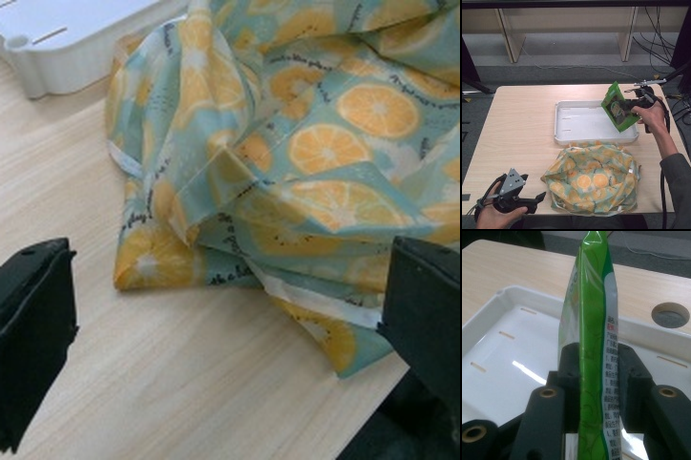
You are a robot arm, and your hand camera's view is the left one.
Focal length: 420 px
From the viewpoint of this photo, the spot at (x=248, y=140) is 247 mm away.
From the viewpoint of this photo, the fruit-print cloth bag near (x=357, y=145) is 253 mm away.
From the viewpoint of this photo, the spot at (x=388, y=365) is 187 mm away.
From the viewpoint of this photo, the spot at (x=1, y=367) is 64 mm away.
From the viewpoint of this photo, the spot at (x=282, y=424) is 169 mm away.
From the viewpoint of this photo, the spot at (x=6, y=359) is 65 mm away.
